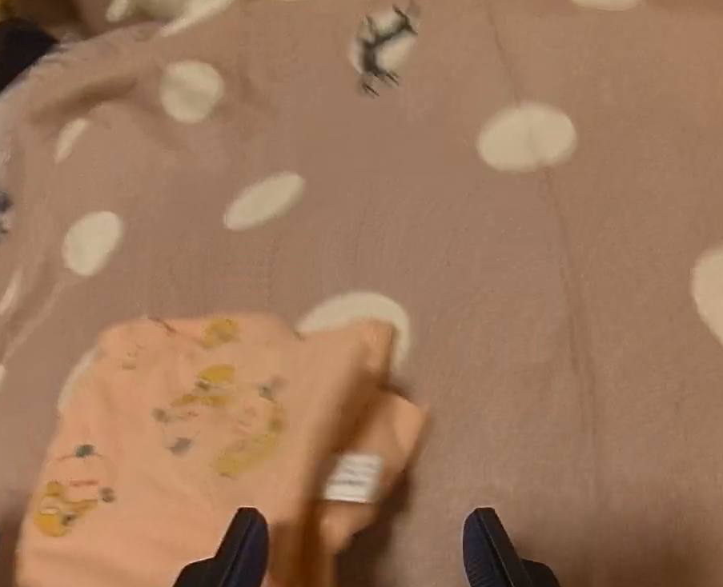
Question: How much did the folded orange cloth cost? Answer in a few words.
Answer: Can't tell from the photo.

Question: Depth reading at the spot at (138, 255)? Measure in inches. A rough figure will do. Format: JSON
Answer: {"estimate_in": 16}

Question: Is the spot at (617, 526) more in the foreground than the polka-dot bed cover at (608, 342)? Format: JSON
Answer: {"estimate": true}

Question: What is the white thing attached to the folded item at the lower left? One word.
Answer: Tag

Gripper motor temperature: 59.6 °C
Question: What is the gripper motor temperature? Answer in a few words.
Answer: 59.6 °C

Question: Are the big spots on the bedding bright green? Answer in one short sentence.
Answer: No, the big spots are white or cream.

